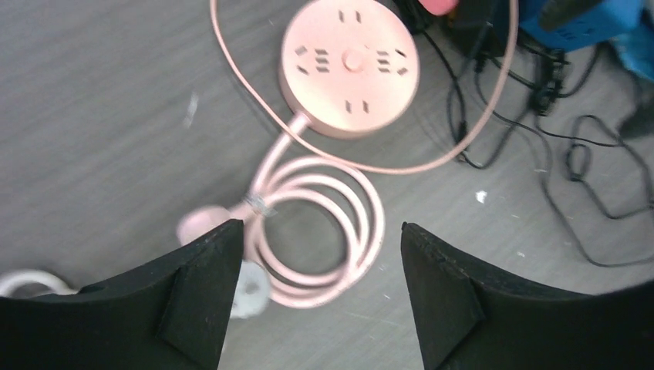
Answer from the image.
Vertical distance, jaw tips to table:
10 centimetres
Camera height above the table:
25 centimetres
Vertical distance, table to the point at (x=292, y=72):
3 centimetres
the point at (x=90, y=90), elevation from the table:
0 centimetres
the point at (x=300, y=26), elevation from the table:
3 centimetres
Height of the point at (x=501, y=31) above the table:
4 centimetres
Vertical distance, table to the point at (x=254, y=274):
4 centimetres
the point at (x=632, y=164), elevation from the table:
0 centimetres
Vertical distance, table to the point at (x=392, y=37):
3 centimetres
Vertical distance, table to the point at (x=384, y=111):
3 centimetres
